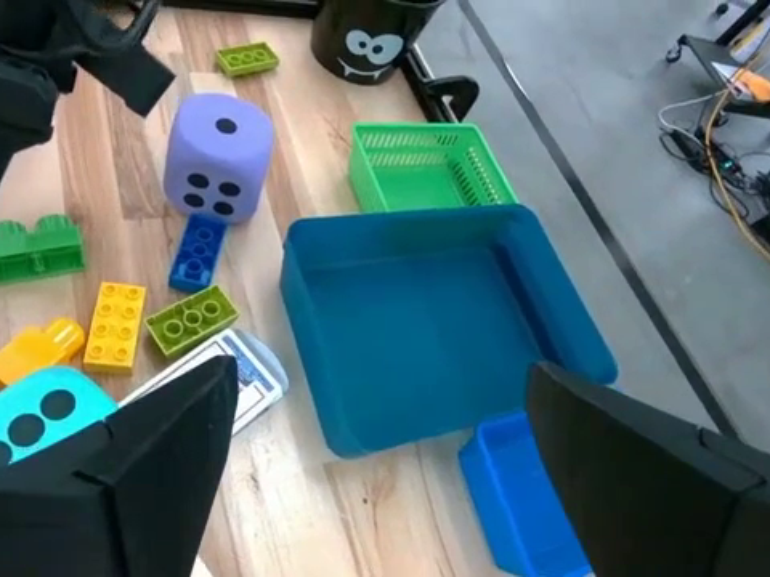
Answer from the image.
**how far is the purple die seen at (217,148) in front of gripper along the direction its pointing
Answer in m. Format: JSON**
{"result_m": 0.317}

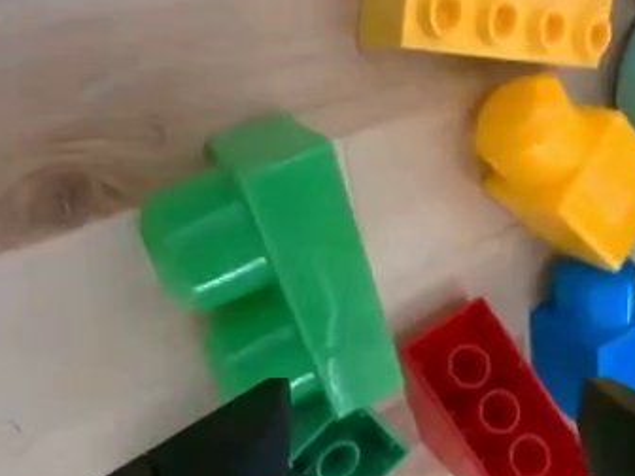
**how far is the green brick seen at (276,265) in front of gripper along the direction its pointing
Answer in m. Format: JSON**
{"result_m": 0.019}

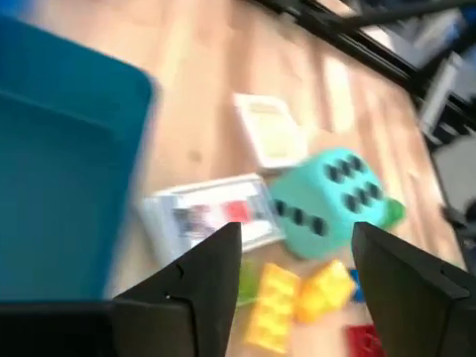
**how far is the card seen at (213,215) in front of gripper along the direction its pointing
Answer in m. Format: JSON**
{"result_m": 0.141}

